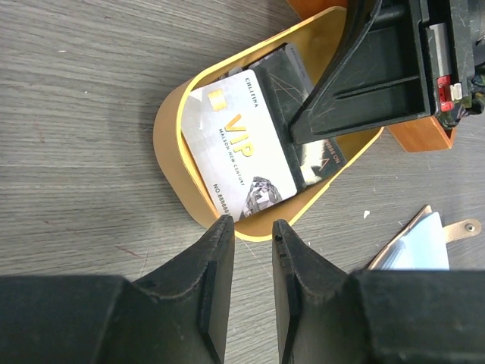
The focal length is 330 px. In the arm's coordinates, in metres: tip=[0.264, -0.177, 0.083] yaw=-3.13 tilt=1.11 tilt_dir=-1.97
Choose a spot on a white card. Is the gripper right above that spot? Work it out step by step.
White card: pixel (242, 145)
Going straight down, the gripper lands at: (183, 220)
Error right in the picture ~ 0.029 m
Error up in the picture ~ 0.047 m
Picture right, in the arm's axes = (cos(yaw), sin(yaw)) = (cos(-3.13), sin(-3.13)) = (-1.000, -0.012)
Picture up, in the arm's axes = (-sin(yaw), cos(yaw)) = (0.012, -1.000)
Move = error right * picture right + error up * picture up = 0.029 * (-1.000, -0.012) + 0.047 * (0.012, -1.000) = (-0.028, -0.047) m
Target = tip + move = (0.264, -0.177) + (-0.028, -0.047) = (0.236, -0.224) m
Length of the move = sqrt((-0.028)**2 + (-0.047)**2) = 0.055 m
Lined up (within 0.02 m)? 0.055 >= 0.02, so no
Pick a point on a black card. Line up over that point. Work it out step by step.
Black card: pixel (286, 76)
Going straight down, the gripper lands at: (183, 220)
Error right in the picture ~ 0.054 m
Error up in the picture ~ 0.094 m
Picture right, in the arm's axes = (cos(yaw), sin(yaw)) = (cos(-3.13), sin(-3.13)) = (-1.000, -0.012)
Picture up, in the arm's axes = (-sin(yaw), cos(yaw)) = (0.012, -1.000)
Move = error right * picture right + error up * picture up = 0.054 * (-1.000, -0.012) + 0.094 * (0.012, -1.000) = (-0.053, -0.095) m
Target = tip + move = (0.264, -0.177) + (-0.053, -0.095) = (0.211, -0.272) m
Length of the move = sqrt((-0.053)**2 + (-0.095)**2) = 0.109 m
Lined up before moving (within 0.02 m)? 0.109 >= 0.02, so no
